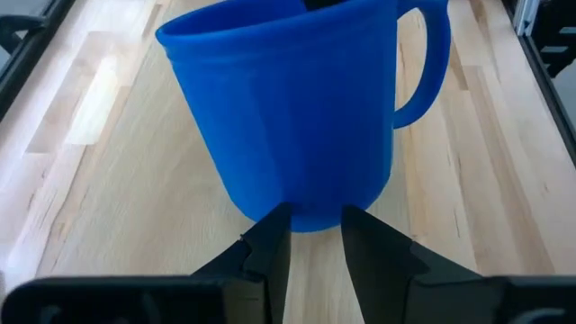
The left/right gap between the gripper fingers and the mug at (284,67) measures 1.2 cm left.
